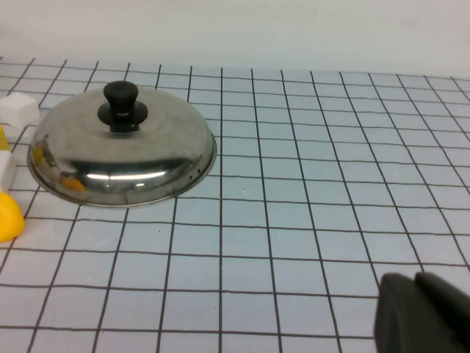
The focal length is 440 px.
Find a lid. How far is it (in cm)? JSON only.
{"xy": [121, 145], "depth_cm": 49.2}
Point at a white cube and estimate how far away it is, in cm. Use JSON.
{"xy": [18, 108], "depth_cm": 55.9}
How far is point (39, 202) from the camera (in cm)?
47.4
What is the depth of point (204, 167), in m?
0.535
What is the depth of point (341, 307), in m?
0.417
